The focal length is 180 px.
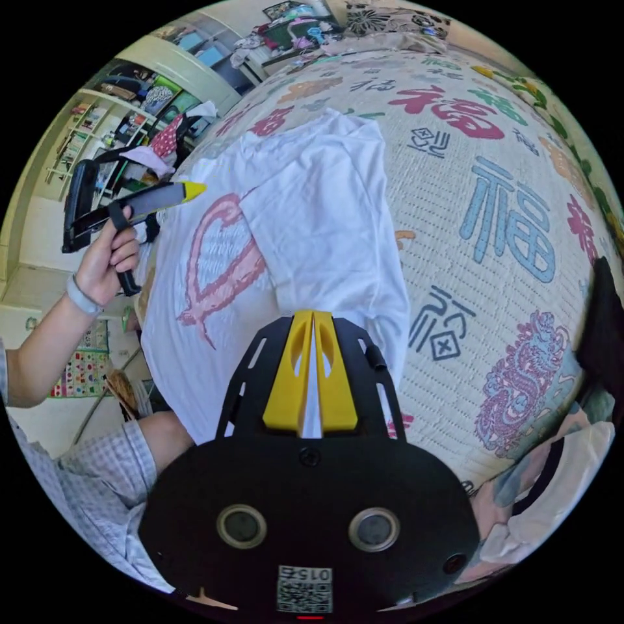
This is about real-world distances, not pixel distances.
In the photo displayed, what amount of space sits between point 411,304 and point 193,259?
13.14 inches

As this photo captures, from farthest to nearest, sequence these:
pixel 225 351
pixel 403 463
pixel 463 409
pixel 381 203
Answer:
1. pixel 225 351
2. pixel 381 203
3. pixel 463 409
4. pixel 403 463

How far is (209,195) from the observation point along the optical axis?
0.28m

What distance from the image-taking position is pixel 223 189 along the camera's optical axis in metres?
0.26

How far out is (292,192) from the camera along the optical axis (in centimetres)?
19.1

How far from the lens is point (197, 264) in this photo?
0.860ft

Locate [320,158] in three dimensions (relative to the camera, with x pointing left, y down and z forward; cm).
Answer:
(-0.8, -20.1, 17.9)

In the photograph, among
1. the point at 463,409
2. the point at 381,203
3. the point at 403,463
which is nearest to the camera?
the point at 403,463

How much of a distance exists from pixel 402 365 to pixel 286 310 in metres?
0.12

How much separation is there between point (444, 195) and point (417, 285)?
10.2cm

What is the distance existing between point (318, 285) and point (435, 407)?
15.6 cm

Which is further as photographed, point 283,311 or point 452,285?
point 283,311

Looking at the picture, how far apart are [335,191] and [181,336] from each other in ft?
1.06

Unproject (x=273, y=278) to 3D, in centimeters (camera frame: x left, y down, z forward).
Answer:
(4.4, -4.3, 19.3)

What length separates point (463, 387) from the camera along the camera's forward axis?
0.387ft

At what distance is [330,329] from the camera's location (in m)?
0.10

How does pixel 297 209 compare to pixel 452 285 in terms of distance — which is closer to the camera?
pixel 452 285

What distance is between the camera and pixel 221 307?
0.23m

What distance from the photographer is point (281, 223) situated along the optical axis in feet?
0.64

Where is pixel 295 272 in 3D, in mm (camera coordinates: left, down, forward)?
(19, -46, 183)

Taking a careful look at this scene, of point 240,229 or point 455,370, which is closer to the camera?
point 455,370

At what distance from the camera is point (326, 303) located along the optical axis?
16.8 cm

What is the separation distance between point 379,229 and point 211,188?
1.135 feet
